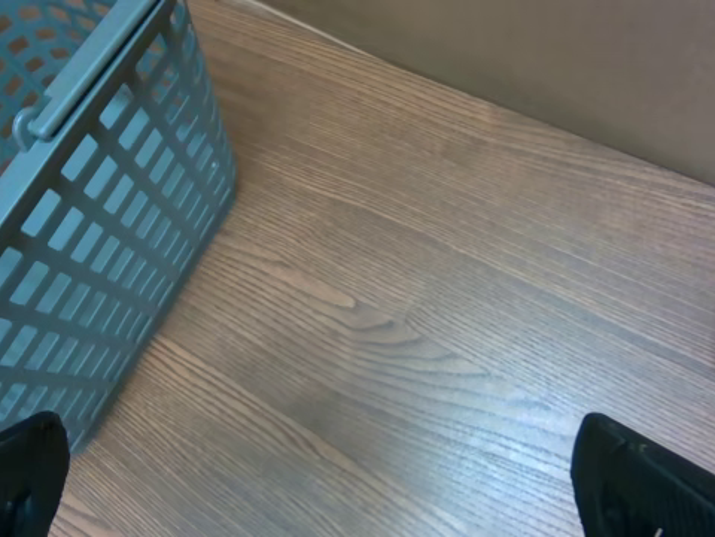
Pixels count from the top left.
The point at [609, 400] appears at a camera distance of 426 millimetres.
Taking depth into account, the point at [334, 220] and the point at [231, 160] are 118 millimetres apart.
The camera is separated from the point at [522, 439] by 419 millimetres.
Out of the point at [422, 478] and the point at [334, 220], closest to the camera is the point at [422, 478].
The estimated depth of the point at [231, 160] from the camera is 443 millimetres.
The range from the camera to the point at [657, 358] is 436 millimetres.
